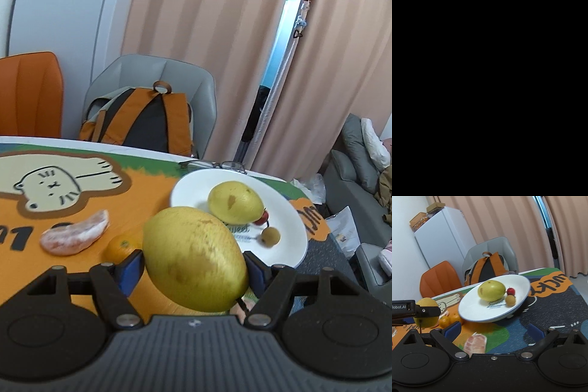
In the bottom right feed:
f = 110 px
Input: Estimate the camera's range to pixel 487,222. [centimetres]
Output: 125.1 centimetres
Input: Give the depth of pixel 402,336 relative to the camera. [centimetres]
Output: 37.5 centimetres
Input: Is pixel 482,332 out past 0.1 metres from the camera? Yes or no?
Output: yes
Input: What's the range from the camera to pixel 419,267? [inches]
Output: 43.2 inches
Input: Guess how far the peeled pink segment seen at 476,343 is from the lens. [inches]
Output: 7.8 inches
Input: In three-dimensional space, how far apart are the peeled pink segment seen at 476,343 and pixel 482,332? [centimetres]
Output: 4.7 centimetres
